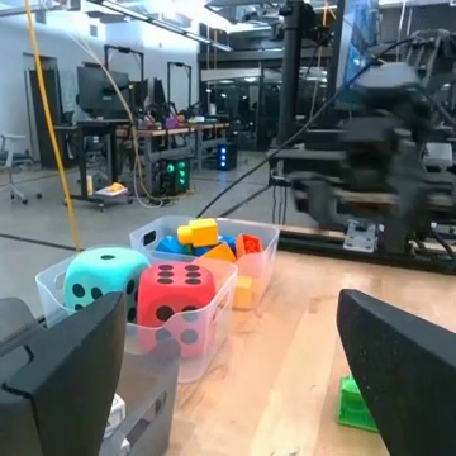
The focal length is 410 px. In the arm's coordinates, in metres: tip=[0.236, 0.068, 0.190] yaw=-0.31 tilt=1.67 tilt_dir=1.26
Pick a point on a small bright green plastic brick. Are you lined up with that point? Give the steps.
Small bright green plastic brick: at (355, 417)
Going straight down, the gripper lands: below the image
Offset right in the image ≈ 0.133 m
Offset up in the image ≈ 0.198 m
Image right, in the arm's axes = (cos(yaw), sin(yaw)) = (cos(-0.31), sin(-0.31)) = (0.952, -0.305)
Image up, in the arm's axes = (-sin(yaw), cos(yaw)) = (0.305, 0.952)
Move = offset right * image right + offset up * image up = 0.133 * (0.952, -0.305) + 0.198 * (0.305, 0.952) = (0.187, 0.148) m
Target = tip + move = (0.236, 0.068) + (0.187, 0.148) = (0.423, 0.216) m
Distance to move = sqrt(0.187^2 + 0.148^2) = 0.238 m
Lined up (within 0.02 m)? 0.238 >= 0.02, so no
